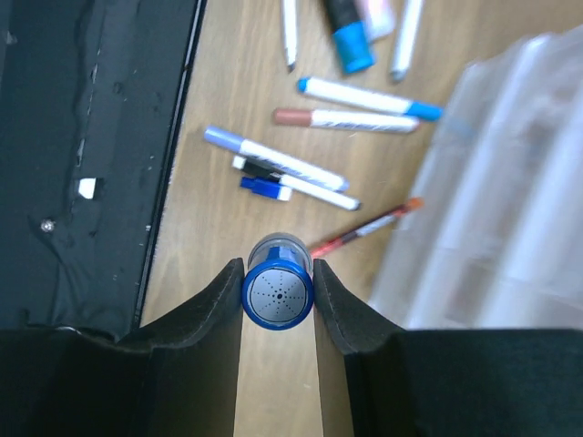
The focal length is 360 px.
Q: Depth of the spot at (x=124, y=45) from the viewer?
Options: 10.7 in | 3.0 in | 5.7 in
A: 10.7 in
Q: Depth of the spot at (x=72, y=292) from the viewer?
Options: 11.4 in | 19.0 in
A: 11.4 in
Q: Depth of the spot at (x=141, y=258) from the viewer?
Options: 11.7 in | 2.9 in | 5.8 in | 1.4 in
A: 11.7 in
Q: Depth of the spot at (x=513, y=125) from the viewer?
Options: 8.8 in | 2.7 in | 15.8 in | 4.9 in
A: 8.8 in
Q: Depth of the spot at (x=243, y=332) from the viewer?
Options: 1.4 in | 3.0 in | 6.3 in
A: 3.0 in
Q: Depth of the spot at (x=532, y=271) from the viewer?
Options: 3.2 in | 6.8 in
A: 6.8 in
